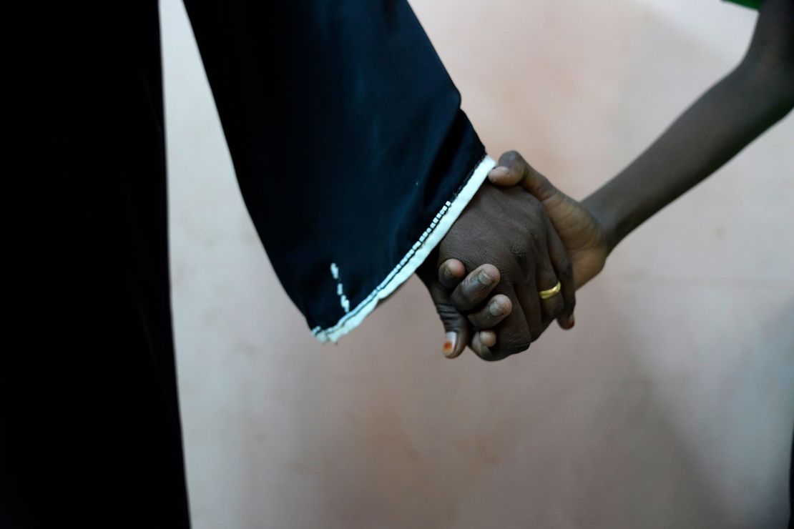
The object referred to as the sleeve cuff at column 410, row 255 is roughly seven inches long.
